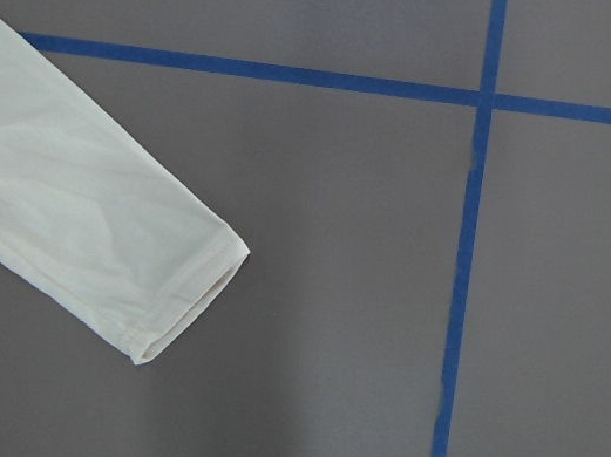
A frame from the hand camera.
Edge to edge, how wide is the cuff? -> 27 millimeters
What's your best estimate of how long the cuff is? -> 98 millimeters
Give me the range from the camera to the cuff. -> 331 millimeters
